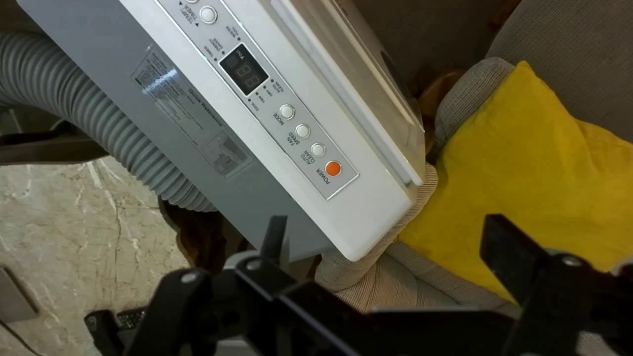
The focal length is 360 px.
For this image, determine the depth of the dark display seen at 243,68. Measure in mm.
355 mm
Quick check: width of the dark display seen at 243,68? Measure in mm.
40 mm
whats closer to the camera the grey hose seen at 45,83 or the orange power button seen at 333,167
the orange power button
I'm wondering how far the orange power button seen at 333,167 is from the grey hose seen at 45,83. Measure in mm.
532 mm
